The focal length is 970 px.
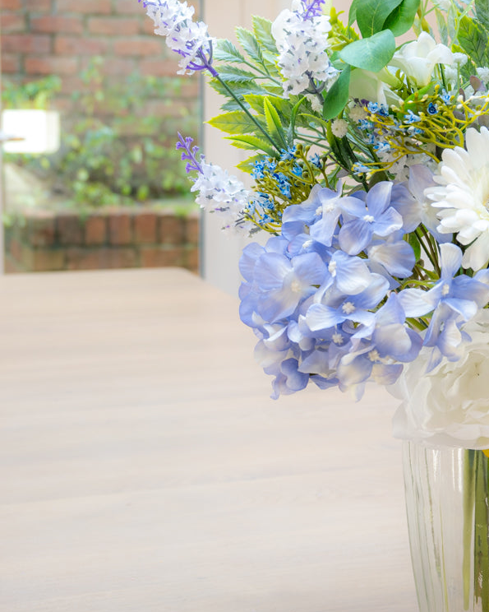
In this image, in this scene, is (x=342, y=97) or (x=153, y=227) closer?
(x=342, y=97)

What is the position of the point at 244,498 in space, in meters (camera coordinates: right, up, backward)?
(0.00, -0.18, -0.90)

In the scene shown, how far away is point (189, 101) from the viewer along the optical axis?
329 centimetres

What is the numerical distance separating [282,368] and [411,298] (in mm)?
79

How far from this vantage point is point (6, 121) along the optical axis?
122 inches

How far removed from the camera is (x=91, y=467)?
1.00 meters

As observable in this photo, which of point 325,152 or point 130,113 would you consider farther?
point 130,113

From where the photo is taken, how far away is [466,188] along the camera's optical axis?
1.58 ft

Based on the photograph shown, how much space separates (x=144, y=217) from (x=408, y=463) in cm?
280

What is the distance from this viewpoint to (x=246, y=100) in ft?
1.82

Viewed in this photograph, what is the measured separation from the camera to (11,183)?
3162 millimetres

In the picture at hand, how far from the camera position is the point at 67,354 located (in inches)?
58.5

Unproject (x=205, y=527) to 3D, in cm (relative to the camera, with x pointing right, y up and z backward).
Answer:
(-3, -19, -84)

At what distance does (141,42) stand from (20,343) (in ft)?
6.22

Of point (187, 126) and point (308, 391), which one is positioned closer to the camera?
point (308, 391)

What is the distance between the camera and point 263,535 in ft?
2.71

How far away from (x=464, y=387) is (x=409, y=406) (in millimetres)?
33

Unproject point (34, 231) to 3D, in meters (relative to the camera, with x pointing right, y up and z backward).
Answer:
(-0.69, 0.25, -3.22)

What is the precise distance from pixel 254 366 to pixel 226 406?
211 millimetres

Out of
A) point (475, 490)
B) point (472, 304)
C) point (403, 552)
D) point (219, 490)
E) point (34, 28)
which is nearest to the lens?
point (472, 304)

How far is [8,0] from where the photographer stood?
3.06 metres

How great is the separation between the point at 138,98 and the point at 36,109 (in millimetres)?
340

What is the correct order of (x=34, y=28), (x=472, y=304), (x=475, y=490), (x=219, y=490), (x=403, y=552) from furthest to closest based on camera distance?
(x=34, y=28) → (x=219, y=490) → (x=403, y=552) → (x=475, y=490) → (x=472, y=304)
